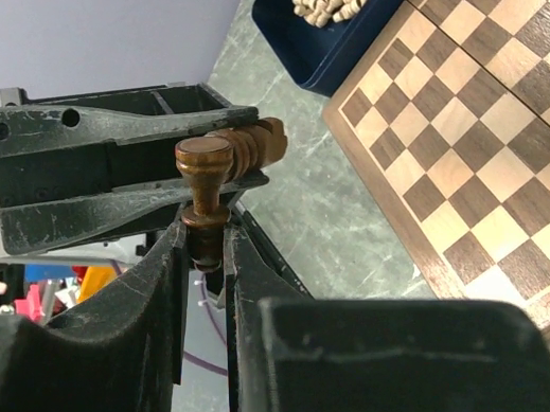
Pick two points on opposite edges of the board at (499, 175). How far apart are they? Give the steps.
Physical size ≈ 14.2 cm
Edges: (418, 266), (546, 124)
Size in pixels = √((546 - 418)² + (266 - 124)²) = 191 px
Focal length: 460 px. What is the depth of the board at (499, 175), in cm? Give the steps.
Depth = focal length · physical size / size in pixels = 460 · 14.2 / 191 = 34.2 cm
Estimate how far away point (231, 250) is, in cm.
11.4
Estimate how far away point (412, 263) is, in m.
0.413
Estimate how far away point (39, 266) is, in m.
1.066
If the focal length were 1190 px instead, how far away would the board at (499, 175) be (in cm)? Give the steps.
Depth = focal length · physical size / size in pixels = 1190 · 14.2 / 191 = 88.5 cm
